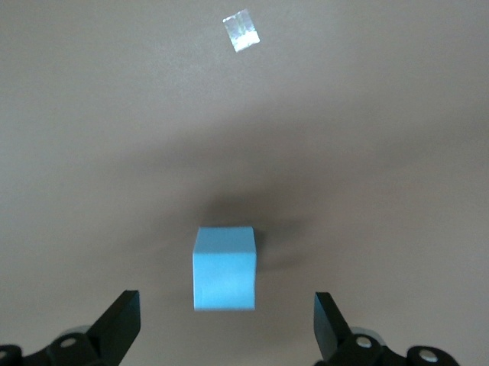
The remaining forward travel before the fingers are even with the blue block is 3.7 inches.
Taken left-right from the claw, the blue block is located 0.4 inches left.
